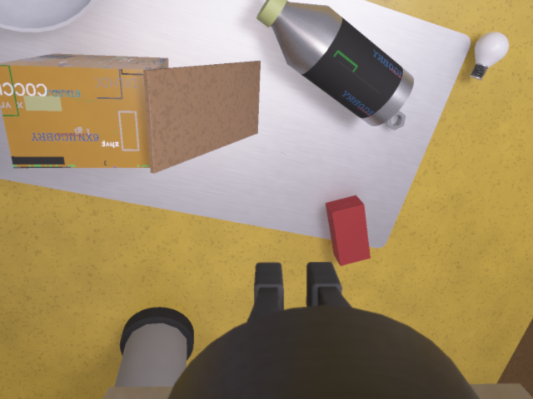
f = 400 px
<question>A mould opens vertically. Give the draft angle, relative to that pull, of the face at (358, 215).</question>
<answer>90 deg</answer>
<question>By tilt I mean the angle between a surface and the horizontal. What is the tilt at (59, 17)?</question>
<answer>58 deg</answer>
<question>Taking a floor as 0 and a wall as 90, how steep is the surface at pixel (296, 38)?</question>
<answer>39 deg</answer>
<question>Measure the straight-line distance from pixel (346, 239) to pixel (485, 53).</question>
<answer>9.5 inches</answer>
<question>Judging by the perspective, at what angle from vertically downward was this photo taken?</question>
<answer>24 deg</answer>
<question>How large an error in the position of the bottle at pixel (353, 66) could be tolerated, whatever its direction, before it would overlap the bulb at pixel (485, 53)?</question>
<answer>3.0 inches</answer>
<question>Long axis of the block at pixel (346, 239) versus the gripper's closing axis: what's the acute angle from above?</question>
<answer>79 deg</answer>
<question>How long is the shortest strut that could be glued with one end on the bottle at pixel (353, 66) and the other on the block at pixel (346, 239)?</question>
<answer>3.6 inches</answer>
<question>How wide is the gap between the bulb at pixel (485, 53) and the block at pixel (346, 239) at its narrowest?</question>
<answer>6.8 inches</answer>
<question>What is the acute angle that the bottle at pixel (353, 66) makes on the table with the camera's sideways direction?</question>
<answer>35 deg</answer>
